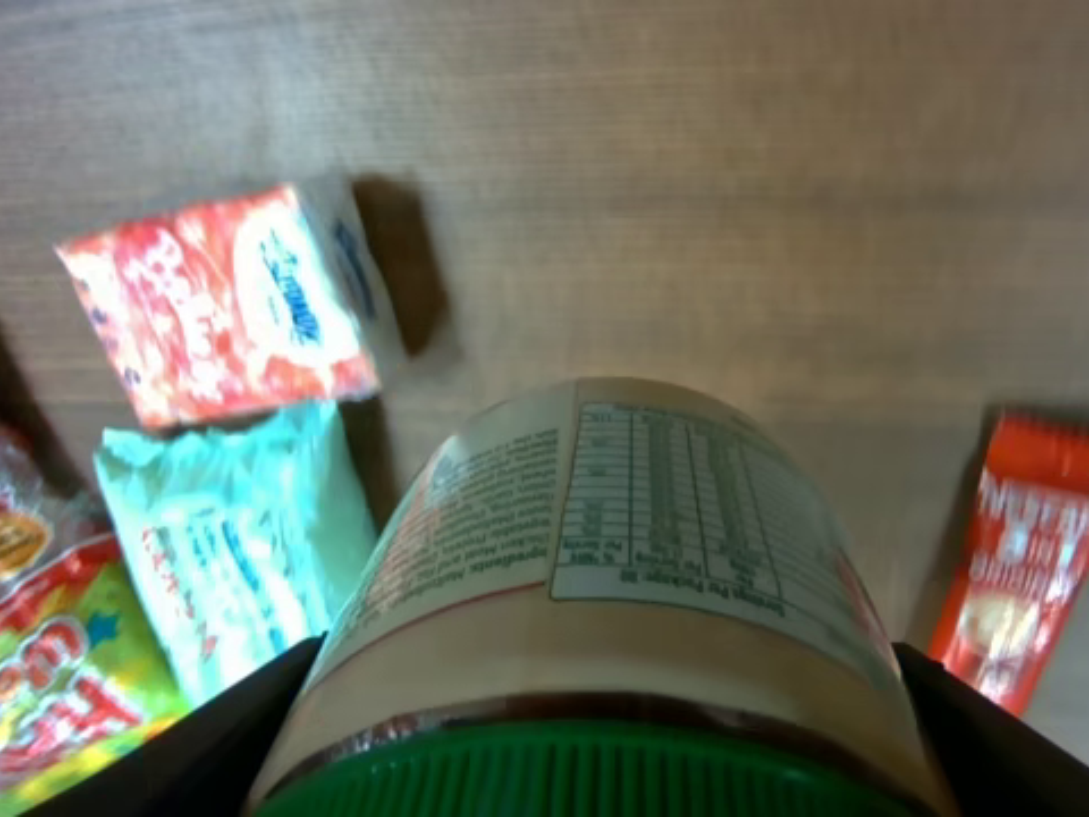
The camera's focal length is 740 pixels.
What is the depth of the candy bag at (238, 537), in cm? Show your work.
Real size ~ 7.2 cm
Edges: (132, 573), (361, 497)
Apparent size = sqrt((361 - 132)**2 + (573 - 497)**2) = 241 px
Depth = focal length * real size / apparent size = 740 * 7.2 / 241 = 22.1 cm
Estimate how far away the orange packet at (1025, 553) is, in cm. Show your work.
Real size ~ 3.1 cm
Edges: (969, 525), (1082, 583)
Apparent size = sqrt((1082 - 969)**2 + (583 - 525)**2) = 127 px
Depth = focal length * real size / apparent size = 740 * 3.1 / 127 = 18.1 cm
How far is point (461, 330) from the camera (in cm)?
20.3
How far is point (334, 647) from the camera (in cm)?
7.3
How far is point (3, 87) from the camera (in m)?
0.20
